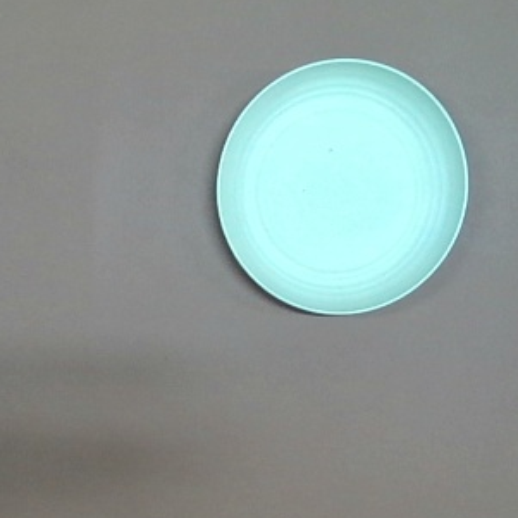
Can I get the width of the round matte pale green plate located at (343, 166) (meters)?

0.221 meters

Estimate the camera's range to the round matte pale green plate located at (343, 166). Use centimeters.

Maybe 60.6 centimeters.

